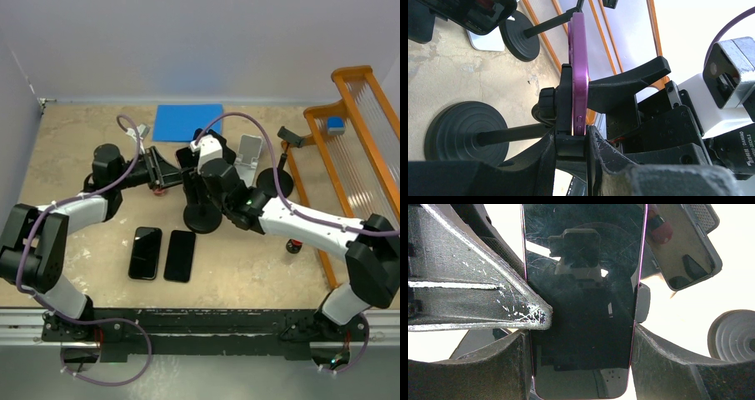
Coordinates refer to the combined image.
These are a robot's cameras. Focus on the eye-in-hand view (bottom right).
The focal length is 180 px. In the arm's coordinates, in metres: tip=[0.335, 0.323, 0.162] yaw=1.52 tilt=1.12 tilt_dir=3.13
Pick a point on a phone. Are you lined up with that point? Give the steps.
Phone: pixel (584, 306)
Where the gripper would land if it went straight down: (582, 323)
Offset right in the image ≈ 0.004 m
Offset up in the image ≈ 0.006 m
Image right, in the arm's axes = (cos(yaw), sin(yaw)) = (cos(1.52), sin(1.52)) = (0.051, 0.999)
Image up, in the arm's axes = (-sin(yaw), cos(yaw)) = (-0.999, 0.051)
Move = offset right × image right + offset up × image up = 0.004 × (0.051, 0.999) + 0.006 × (-0.999, 0.051) = (-0.006, 0.004) m
Target = tip + move = (0.335, 0.323) + (-0.006, 0.004) = (0.329, 0.327) m
Length of the move = √((-0.006)² + 0.004²) = 0.007 m
Lined up (within 0.02 m)? 0.007 < 0.02, so yes
